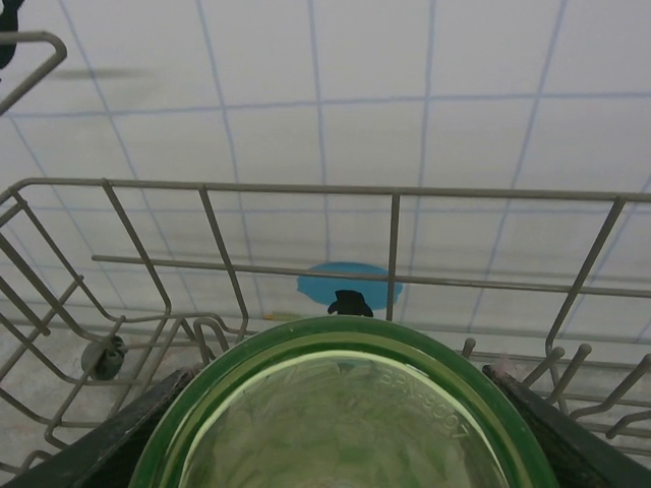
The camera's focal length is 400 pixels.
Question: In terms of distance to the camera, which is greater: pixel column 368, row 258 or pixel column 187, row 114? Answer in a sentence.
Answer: Between pixel column 368, row 258 and pixel column 187, row 114, the more distant from the lens is pixel column 368, row 258.

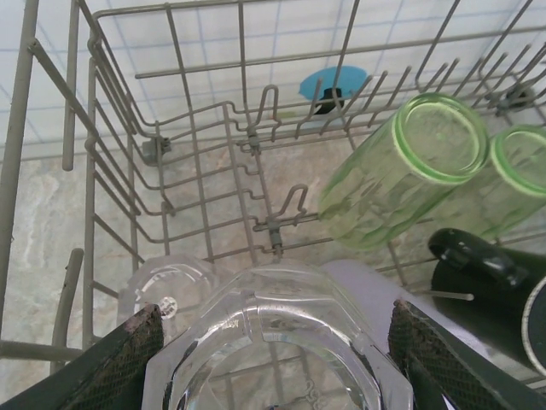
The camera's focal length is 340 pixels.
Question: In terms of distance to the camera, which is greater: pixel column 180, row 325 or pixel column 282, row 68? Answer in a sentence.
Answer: Between pixel column 180, row 325 and pixel column 282, row 68, the more distant from the lens is pixel column 282, row 68.

